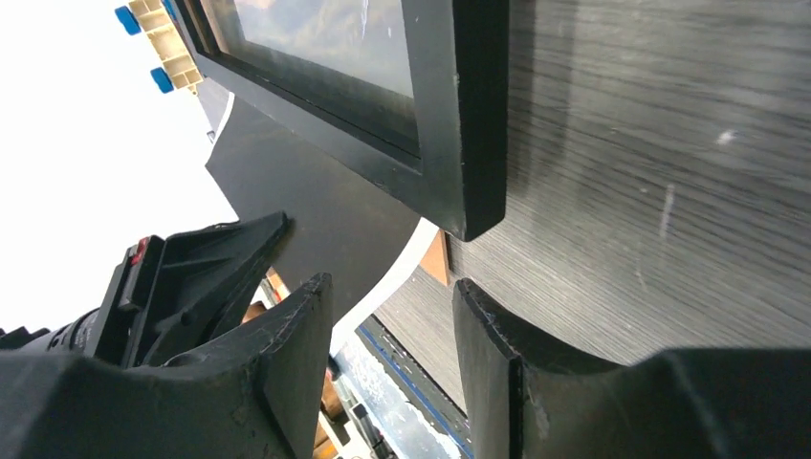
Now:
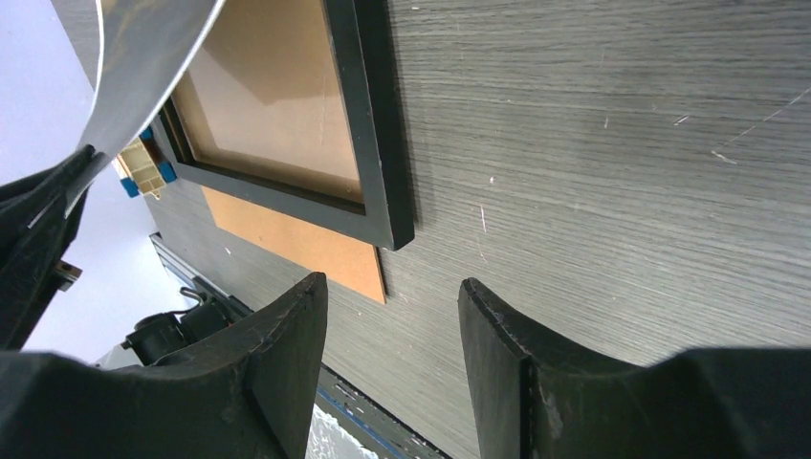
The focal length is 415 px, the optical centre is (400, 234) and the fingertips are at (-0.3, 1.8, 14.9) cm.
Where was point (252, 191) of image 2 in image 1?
[274, 106]
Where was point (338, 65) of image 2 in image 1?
out of view
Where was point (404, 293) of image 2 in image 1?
[472, 274]
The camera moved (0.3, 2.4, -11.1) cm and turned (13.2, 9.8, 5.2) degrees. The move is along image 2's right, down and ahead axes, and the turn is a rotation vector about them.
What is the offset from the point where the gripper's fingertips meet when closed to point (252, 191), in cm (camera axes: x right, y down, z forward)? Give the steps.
In image 1: (274, 106)
Lens distortion: small
Corrected for the turn = (274, 106) rotated by (-13.2, -9.8, -5.2) degrees = (191, 216)
Shift in x = 191 - 252 = -61 px
Pixels from centre = 191 - 400 = -209 px
Depth = (focal length * move right - pixels from centre * move ahead) / shift = (415 * 0.3 - (-209) * (-11.1)) / (-61) = (124.5 - 2319.9) / (-61) = -2195.4 / (-61) = 36.0 cm
Right of the camera = (x - centre x) * depth / focal length = (252 - 400) * 36.0 / 415 = -12.8 cm
Down from the camera = (y - centre y) * depth / focal length = (191 - 234) * 36.0 / 415 = -3.7 cm
Offset = (right, down, depth) - fingertips = (-12.8, -3.7, 36.0) - (-0.3, 1.8, 14.9) = (-12.5, -5.5, 21.1) cm
Would the fingertips close on that exact spot? no
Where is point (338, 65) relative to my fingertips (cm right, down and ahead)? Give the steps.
In image 1: out of view, so can't triangulate
Depth ~ 21.6 cm
Right of the camera = (x - centre x) * depth / focal length = (338 - 400) * 21.6 / 415 = -3.2 cm
Down from the camera = (y - centre y) * depth / focal length = (65 - 234) * 21.6 / 415 = -8.8 cm
Offset = (right, down, depth) - fingertips = (-3.2, -8.8, 21.6) - (-0.3, 1.8, 14.9) = (-2.9, -10.6, 6.7) cm
Would the fingertips close on that exact spot? no
